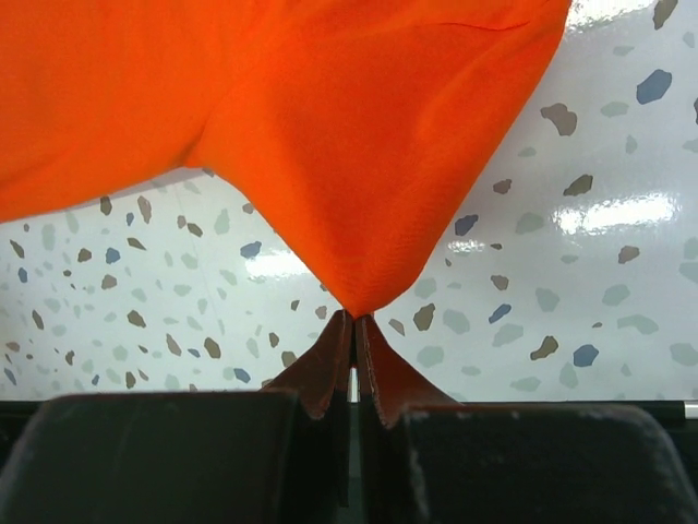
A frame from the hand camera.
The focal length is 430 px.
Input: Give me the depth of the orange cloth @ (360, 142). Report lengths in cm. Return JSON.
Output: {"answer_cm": 22.8}
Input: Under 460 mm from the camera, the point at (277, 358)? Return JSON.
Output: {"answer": true}
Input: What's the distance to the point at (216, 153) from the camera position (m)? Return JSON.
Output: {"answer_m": 0.261}
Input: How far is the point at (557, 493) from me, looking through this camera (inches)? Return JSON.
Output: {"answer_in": 1.1}
